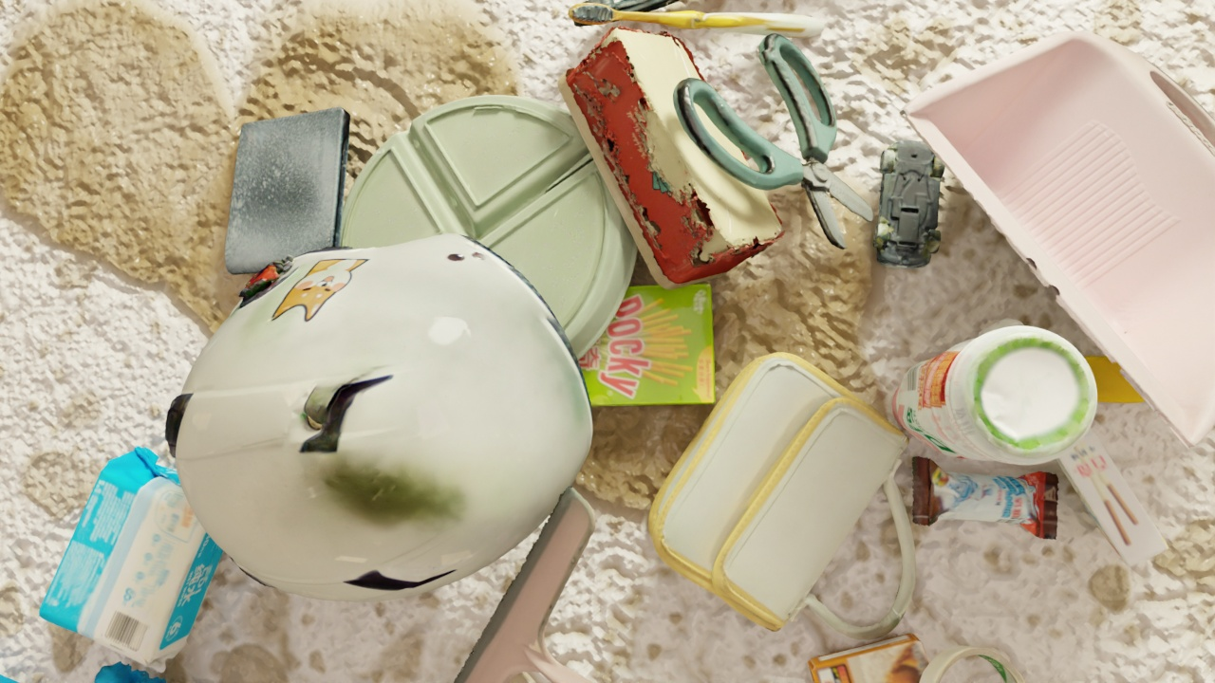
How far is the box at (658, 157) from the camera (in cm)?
58.1
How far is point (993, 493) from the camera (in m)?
0.56
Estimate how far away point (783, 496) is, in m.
0.55
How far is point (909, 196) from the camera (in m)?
0.58
